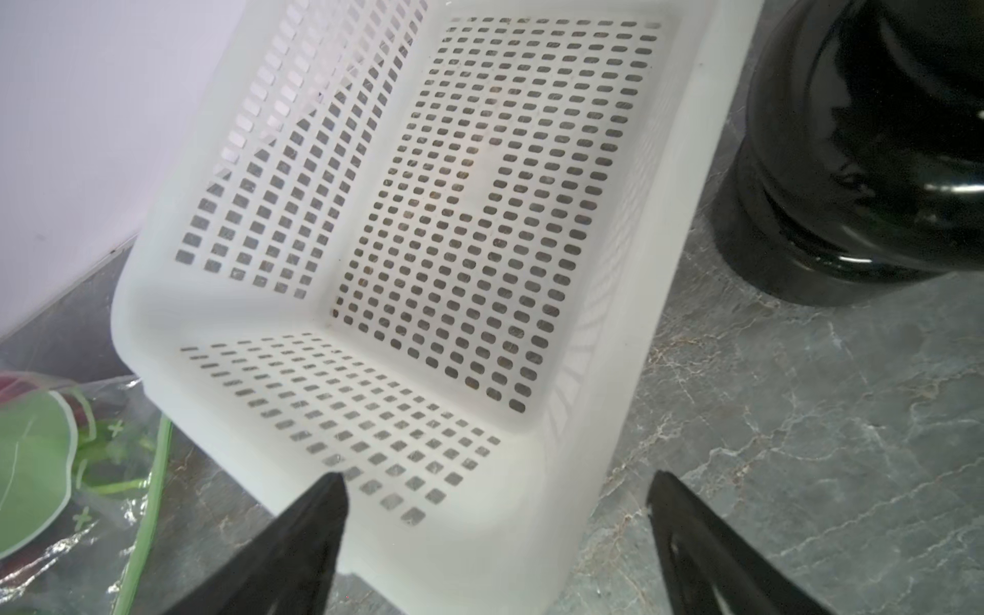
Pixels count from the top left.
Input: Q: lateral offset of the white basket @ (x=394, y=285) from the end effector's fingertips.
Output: left: 7.5 centimeters
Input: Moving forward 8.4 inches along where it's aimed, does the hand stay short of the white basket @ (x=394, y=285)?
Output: nope
